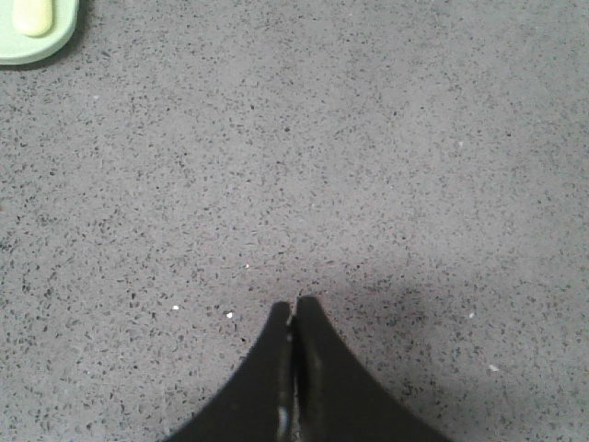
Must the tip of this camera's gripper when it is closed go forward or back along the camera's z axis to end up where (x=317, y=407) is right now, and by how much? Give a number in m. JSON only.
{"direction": "back", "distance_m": 0.047}

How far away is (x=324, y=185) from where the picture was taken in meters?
0.270

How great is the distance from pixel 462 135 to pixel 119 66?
0.733 ft

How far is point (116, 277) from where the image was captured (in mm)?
235

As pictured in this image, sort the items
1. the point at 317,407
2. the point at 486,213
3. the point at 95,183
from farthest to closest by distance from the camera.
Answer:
the point at 486,213, the point at 95,183, the point at 317,407

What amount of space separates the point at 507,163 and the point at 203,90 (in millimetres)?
199

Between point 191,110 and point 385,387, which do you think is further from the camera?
point 191,110

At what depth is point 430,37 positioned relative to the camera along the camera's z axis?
32.7cm

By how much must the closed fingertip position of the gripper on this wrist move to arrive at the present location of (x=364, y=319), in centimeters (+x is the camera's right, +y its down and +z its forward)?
(3.6, 2.6, 12.5)

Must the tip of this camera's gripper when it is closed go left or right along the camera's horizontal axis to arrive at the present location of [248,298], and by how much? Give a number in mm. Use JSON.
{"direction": "left", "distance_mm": 26}

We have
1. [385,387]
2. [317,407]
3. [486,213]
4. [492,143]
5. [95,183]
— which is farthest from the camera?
[492,143]

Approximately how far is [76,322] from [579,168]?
311 mm

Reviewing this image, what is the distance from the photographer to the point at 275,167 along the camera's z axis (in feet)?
0.891

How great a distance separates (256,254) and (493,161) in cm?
16.4

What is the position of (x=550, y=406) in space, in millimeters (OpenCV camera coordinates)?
(133, 101, 235)

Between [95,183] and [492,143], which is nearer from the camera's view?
[95,183]

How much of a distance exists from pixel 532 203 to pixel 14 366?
0.296 meters

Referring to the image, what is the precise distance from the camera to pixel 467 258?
262 mm

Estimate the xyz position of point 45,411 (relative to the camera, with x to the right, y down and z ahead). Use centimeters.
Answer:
(-11.2, 9.1, 20.8)

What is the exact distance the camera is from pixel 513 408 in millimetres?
232

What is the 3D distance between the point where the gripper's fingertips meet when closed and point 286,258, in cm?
13.3

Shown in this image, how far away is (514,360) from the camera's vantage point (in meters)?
0.242

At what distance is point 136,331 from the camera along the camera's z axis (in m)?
0.226

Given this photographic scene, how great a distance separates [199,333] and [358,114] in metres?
0.166

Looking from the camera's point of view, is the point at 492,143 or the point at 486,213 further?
the point at 492,143

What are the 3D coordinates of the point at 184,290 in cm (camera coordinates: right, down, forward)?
(-5.6, 4.2, 23.7)

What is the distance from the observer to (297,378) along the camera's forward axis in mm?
94
